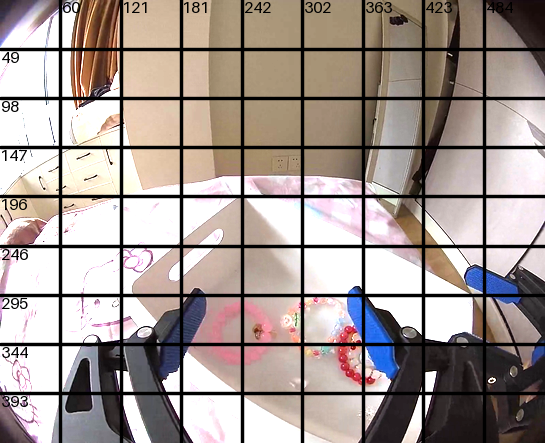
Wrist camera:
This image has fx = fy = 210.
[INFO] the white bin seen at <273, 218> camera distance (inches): 9.0
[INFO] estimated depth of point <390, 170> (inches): 50.3
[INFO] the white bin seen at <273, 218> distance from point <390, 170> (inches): 55.4
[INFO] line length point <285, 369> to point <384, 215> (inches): 12.6
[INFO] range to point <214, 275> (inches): 9.6
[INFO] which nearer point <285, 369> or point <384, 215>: point <285, 369>
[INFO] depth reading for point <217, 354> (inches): 7.7
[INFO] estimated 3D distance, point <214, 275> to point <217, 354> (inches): 3.8
